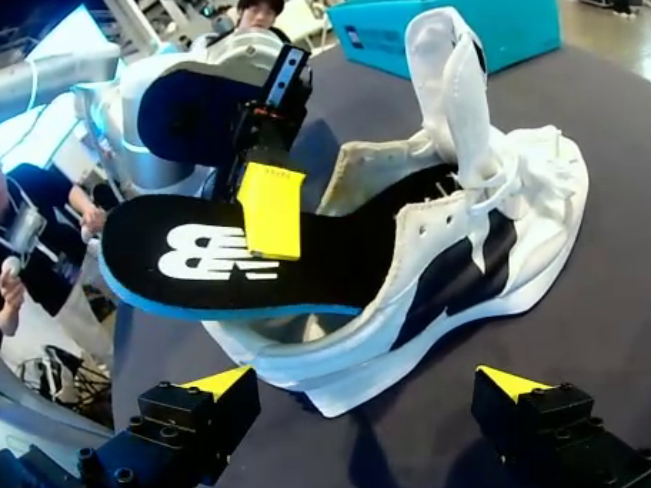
What is the depth value of point [514, 230]? Tell me briefly. The depth is 14.8 centimeters.
How far back from the lens is the shoe at [461, 240]? Tell me briefly. I'd estimate 13.4 centimeters.
Where along the depth axis is point [560, 373], counting from the camera? Tell me briefly. Around 13.3 centimeters.
Check whether point [301, 407] lies at a greater depth than point [434, 394]. yes
Work out how far point [594, 421] is from the camera's viewpoint. Tell me briefly. I'd say 4.8 centimeters.
